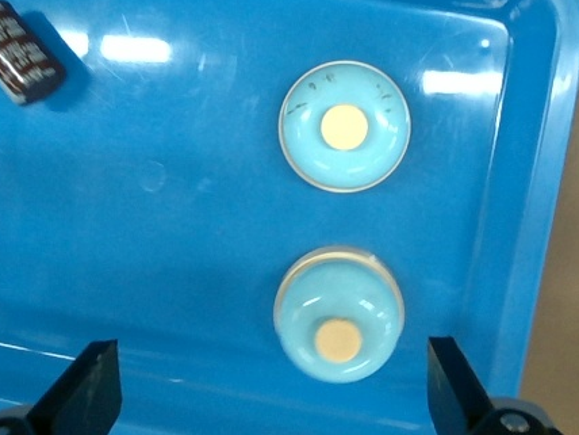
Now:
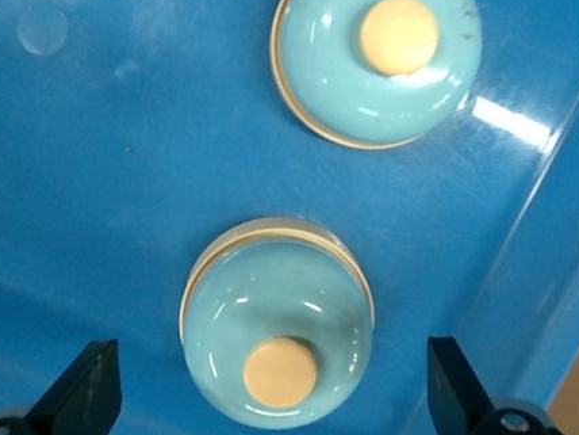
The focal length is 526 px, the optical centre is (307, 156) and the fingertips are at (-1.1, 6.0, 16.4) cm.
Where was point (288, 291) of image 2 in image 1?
[332, 291]
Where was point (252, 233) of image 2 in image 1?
[306, 262]
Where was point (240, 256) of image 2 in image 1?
[300, 278]
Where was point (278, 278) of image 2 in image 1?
[324, 285]
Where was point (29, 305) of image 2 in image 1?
[187, 342]
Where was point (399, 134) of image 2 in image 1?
[378, 174]
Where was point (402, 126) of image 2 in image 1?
[377, 169]
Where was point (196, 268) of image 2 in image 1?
[279, 292]
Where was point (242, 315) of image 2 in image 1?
[308, 312]
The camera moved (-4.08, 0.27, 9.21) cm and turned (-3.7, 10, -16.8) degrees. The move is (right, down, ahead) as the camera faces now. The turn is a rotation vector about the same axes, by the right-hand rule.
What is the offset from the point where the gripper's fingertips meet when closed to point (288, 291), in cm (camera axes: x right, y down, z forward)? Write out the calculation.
Match in image 1: (332, 291)
Lens distortion: small
With the camera's turn undone = (332, 291) rotated by (3.7, -10, 16.8) degrees = (206, 245)
Parallax in x = 206 - 288 = -82 px
Pixels from centre = 206 - 307 = -101 px
Depth = (focal length * move right - pixels from centre * move ahead) / parallax = (526 * (-4.08) - (-101) * 9.21) / (-82) = (-2146.08 - (-930.21)) / (-82) = -1215.87 / (-82) = 14.8 cm
Right of the camera = (x - centre x) * depth / focal length = (288 - 307) * 14.8 / 526 = -0.5 cm
Down from the camera = (y - centre y) * depth / focal length = (291 - 156) * 14.8 / 526 = 3.8 cm
From the fingertips = (right, down, depth) - fingertips = (-0.5, 3.8, 14.8) - (-1.1, 6.0, 16.4) = (0.6, -2.2, -1.6) cm
Is that point where the fingertips would close? no
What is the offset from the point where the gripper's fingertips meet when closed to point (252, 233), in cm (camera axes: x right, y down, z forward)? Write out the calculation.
Match in image 1: (306, 262)
Lens distortion: small
With the camera's turn undone = (306, 262) rotated by (3.7, -10, 16.8) degrees = (189, 211)
Parallax in x = 189 - 252 = -63 px
Pixels from centre = 189 - 307 = -118 px
Depth = (focal length * move right - pixels from centre * move ahead) / parallax = (526 * (-4.08) - (-118) * 9.21) / (-63) = (-2146.08 - (-1086.78)) / (-63) = -1059.3 / (-63) = 16.8 cm
Right of the camera = (x - centre x) * depth / focal length = (252 - 307) * 16.8 / 526 = -1.8 cm
Down from the camera = (y - centre y) * depth / focal length = (233 - 156) * 16.8 / 526 = 2.5 cm
From the fingertips = (right, down, depth) - fingertips = (-1.8, 2.5, 16.8) - (-1.1, 6.0, 16.4) = (-0.7, -3.5, 0.4) cm
Is that point where the fingertips would close? no
